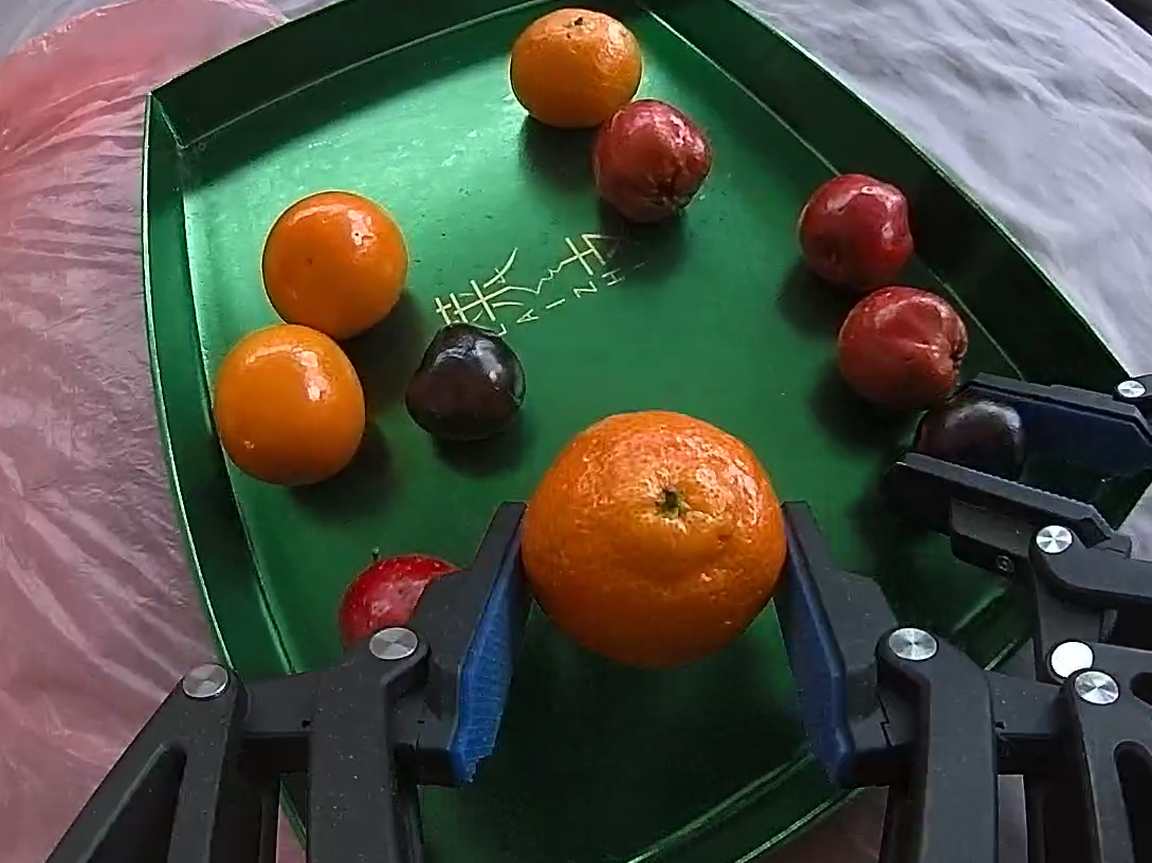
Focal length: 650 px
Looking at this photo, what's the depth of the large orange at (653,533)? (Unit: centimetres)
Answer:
It's 9.1 centimetres away.
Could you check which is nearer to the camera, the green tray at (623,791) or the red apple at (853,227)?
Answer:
That's the green tray.
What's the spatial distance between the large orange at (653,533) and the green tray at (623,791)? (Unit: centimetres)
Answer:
About 7.2 centimetres, straight-line.
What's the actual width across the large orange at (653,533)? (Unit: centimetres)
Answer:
4.1 centimetres, roughly.
